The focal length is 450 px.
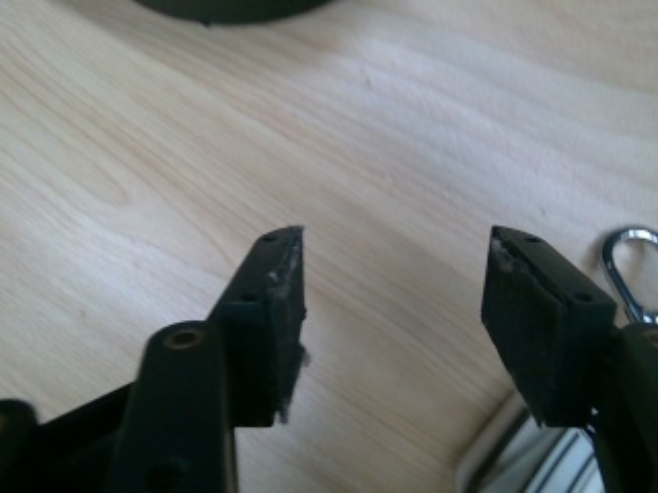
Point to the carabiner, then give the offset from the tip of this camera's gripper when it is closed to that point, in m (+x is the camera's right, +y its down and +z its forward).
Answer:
(648, 272), offset (0.090, 0.000, 0.029)

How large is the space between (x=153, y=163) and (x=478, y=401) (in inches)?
5.36

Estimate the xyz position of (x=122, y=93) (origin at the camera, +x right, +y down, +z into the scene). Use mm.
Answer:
(-72, -54, 160)

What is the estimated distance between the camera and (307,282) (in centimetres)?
15.0

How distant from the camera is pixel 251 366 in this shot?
0.254 ft

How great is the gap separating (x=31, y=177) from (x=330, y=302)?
0.113 m

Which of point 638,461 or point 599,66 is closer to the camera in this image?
point 638,461

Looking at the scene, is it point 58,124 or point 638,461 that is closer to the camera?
point 638,461

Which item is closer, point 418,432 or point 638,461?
point 638,461

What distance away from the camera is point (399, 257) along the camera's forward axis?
0.148 meters

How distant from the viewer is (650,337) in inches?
2.63

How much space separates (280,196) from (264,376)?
0.085 m

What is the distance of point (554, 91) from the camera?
0.483ft

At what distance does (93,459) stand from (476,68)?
0.150 m

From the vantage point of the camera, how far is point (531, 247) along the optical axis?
0.090 metres

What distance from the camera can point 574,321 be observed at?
0.229 ft

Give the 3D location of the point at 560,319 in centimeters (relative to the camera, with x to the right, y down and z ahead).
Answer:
(3.8, 1.2, 7.1)

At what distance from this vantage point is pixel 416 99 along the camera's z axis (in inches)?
5.94
